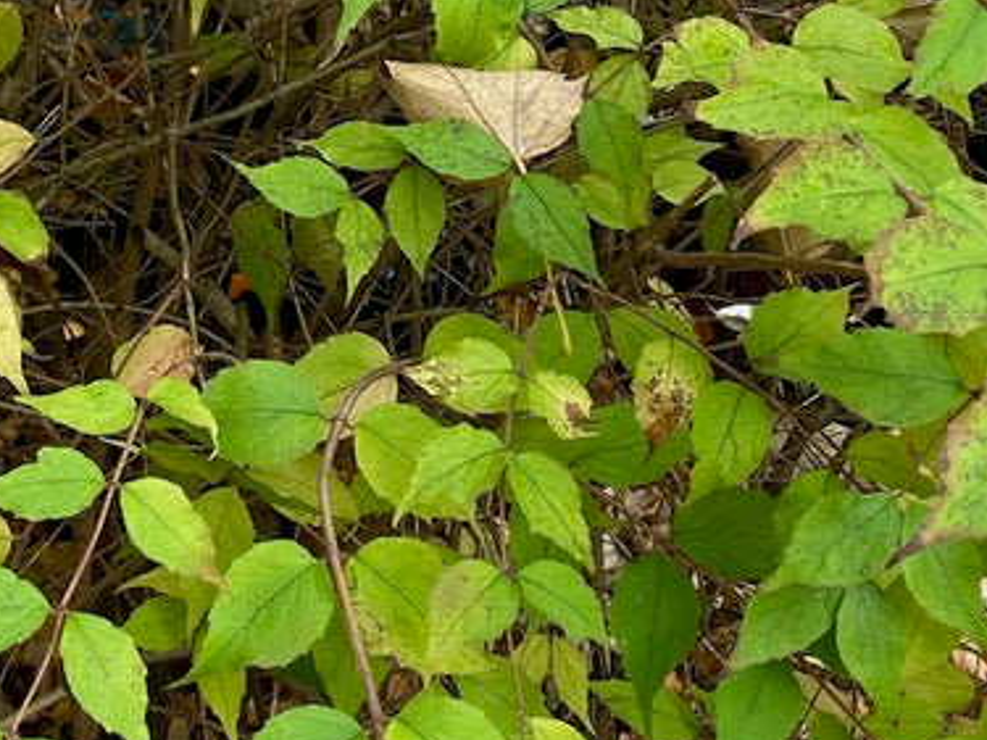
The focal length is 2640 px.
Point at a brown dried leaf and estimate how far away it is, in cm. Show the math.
Position in the image: (493, 104)
Edge pixels: (385, 75), (575, 119)
Size in the image = √((575 - 385)² + (119 - 75)²) = 195 px
Actual size ≈ 5.4 cm
Distance from the camera = focal length × actual size / size in the image = 2640 × 5.4 / 195 = 73.1 cm
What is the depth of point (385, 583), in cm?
67.6
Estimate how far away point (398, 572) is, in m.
0.678
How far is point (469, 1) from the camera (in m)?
0.739
